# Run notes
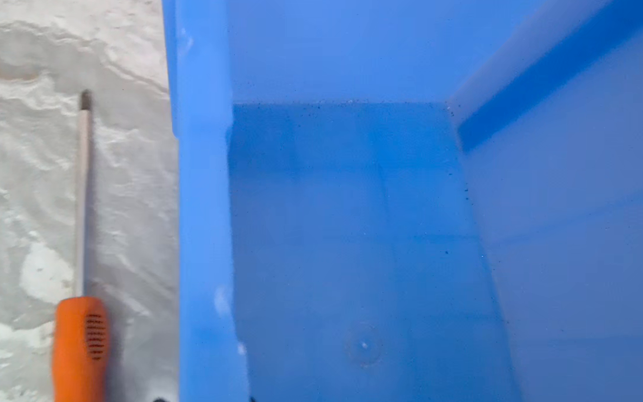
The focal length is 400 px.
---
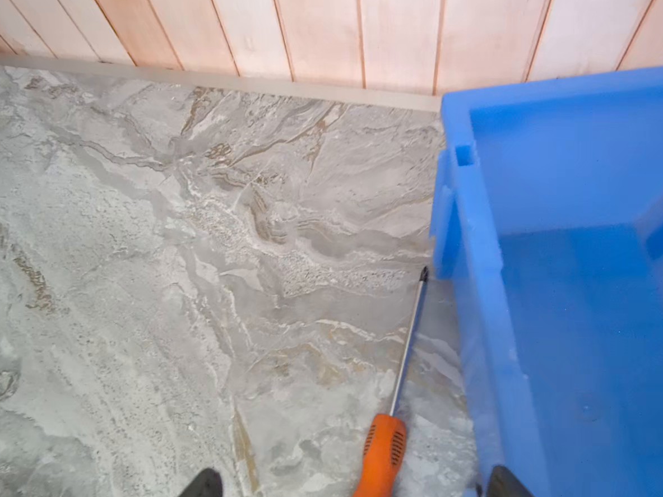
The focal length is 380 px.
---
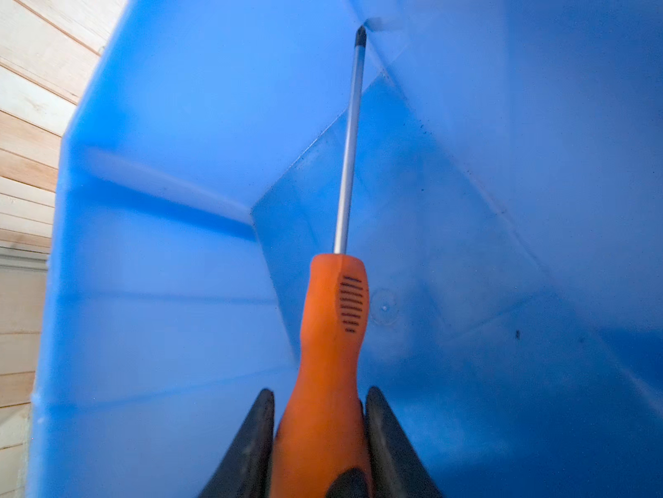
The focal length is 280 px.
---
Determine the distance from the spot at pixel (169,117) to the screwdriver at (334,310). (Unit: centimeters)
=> around 12.6 cm
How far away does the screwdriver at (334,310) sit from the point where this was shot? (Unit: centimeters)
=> around 8.3 cm
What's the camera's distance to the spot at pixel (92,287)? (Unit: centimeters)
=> around 10.2 cm
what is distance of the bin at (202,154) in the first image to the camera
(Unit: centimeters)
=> around 6.7 cm
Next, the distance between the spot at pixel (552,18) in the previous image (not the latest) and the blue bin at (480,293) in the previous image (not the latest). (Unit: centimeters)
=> around 25.9 cm
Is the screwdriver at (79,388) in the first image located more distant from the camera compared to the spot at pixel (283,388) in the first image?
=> no
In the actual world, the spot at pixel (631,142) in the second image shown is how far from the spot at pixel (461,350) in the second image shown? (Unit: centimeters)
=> around 14.0 cm
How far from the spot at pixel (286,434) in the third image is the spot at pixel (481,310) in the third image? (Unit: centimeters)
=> around 8.8 cm
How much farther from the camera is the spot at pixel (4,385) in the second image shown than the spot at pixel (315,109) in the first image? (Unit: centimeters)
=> 7.0 cm
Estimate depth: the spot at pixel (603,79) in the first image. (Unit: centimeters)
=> around 16.2 cm
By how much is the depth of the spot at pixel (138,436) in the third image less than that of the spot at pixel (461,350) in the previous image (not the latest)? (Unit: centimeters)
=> 13.7 cm
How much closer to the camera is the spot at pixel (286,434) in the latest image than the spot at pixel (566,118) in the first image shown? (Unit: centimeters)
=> 10.2 cm
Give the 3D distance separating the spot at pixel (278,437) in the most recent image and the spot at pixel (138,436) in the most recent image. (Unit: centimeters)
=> around 5.5 cm
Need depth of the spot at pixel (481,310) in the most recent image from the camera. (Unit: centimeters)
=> around 11.6 cm
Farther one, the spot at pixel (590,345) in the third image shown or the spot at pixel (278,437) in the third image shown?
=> the spot at pixel (590,345) in the third image shown
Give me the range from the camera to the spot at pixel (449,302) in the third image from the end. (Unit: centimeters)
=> around 19.5 cm
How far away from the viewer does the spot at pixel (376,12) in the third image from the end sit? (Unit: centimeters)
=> around 16.4 cm
